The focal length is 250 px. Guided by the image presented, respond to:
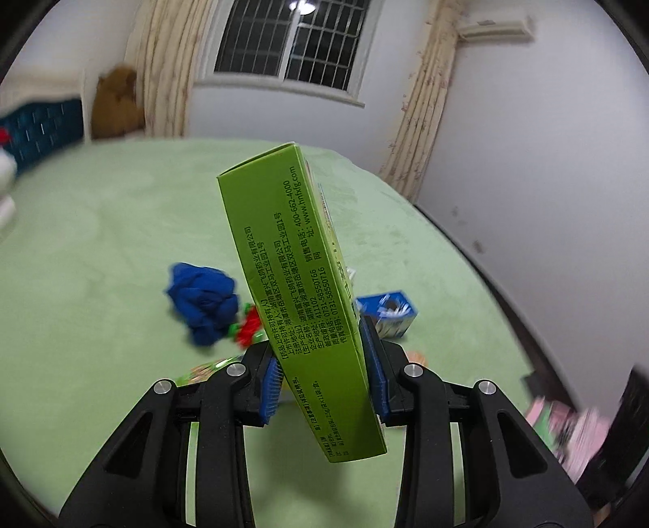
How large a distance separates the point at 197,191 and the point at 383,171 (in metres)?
2.03

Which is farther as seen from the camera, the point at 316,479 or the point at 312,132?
the point at 312,132

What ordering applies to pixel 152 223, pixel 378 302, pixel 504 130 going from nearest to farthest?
1. pixel 378 302
2. pixel 152 223
3. pixel 504 130

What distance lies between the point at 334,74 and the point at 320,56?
0.24 m

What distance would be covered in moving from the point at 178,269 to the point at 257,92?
6.938 ft

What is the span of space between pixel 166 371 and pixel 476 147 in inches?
87.93

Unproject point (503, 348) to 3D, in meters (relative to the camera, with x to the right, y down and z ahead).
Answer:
(0.304, 0.141, 0.330)

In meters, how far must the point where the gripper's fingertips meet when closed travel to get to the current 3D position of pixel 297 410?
0.14

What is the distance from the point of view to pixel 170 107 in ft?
4.92

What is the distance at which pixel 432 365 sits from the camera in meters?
0.28

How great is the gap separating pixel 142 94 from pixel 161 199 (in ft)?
6.46

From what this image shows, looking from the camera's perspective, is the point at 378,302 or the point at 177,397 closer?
the point at 177,397

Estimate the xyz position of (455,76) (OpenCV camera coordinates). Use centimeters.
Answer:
(124.6, -180.5, 163.4)

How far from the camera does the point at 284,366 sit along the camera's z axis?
0.296 ft

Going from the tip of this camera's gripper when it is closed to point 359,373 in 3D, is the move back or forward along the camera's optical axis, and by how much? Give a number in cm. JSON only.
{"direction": "back", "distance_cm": 4.3}

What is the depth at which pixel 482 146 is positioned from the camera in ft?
5.03

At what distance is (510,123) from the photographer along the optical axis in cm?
124.3

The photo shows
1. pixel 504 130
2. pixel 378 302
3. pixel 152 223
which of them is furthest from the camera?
pixel 504 130

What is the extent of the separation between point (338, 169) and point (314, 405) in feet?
3.46

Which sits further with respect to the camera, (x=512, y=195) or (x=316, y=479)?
(x=512, y=195)

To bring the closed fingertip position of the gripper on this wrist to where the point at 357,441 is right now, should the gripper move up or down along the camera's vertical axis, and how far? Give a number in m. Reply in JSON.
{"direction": "down", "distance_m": 0.047}

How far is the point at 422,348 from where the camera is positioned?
30.7cm

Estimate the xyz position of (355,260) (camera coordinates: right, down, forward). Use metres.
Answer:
(0.055, -0.008, 0.461)

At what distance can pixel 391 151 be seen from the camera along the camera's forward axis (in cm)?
216.6

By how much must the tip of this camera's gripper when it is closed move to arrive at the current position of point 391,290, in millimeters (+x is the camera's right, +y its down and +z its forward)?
(110, 7, 273)

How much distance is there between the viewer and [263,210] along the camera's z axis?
0.260 ft

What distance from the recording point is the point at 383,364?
8.2 cm
